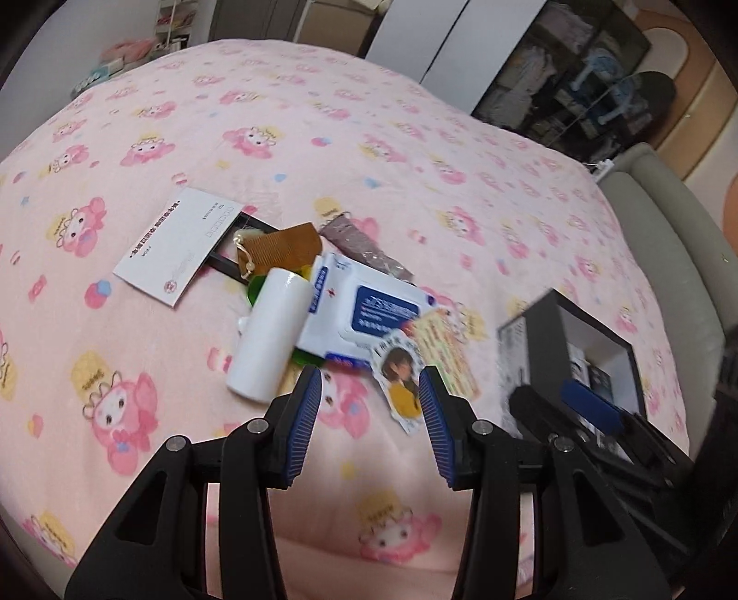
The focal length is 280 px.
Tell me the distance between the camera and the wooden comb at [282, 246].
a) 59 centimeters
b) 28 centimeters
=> b
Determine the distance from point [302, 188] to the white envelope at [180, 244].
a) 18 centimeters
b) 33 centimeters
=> a
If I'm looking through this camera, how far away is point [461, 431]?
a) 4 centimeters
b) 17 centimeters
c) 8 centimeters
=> c
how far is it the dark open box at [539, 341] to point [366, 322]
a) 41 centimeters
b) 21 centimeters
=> b
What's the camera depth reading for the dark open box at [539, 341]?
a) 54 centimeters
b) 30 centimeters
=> b
